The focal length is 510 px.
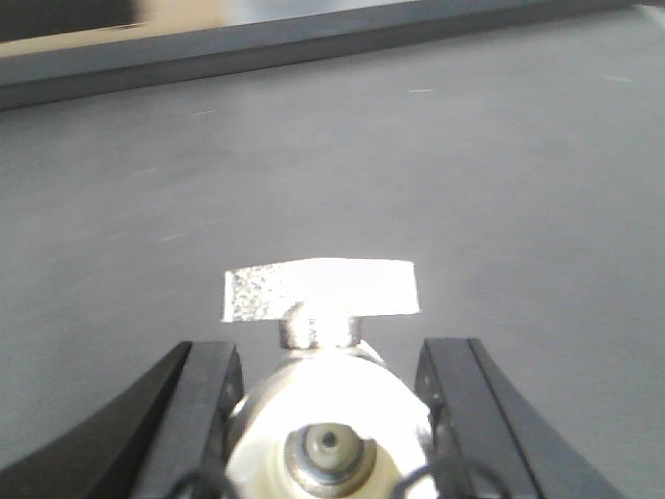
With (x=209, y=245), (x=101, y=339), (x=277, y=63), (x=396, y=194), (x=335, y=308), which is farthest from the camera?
(x=277, y=63)

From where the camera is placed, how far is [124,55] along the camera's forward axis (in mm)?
702

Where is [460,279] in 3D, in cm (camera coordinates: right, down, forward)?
(15.1, 5.7, 55.7)

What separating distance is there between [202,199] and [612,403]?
18.93 inches

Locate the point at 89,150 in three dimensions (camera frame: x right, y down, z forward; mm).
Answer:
(-304, -100, 674)

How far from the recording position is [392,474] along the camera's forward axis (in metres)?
0.106

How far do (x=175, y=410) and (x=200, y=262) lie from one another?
0.486 m

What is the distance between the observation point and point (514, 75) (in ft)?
2.573

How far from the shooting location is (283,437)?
9.9 cm

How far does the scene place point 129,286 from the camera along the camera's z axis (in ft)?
1.788

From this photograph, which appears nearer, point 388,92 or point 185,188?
point 185,188

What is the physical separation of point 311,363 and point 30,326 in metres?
0.506

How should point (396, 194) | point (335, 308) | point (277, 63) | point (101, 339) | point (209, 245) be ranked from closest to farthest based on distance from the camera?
point (335, 308), point (101, 339), point (209, 245), point (396, 194), point (277, 63)

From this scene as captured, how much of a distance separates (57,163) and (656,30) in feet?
3.154

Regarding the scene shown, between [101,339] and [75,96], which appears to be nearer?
[101,339]

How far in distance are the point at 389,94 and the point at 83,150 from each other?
0.428 metres

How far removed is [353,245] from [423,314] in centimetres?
11.1

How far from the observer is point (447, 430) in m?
0.086

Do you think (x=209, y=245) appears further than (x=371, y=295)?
Yes

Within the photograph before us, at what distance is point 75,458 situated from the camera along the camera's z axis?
7.5 cm

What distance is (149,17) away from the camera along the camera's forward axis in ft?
2.251

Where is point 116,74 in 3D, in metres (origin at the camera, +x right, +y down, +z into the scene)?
(-0.290, -0.215, 0.728)

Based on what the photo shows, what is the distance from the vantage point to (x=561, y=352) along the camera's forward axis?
505 mm
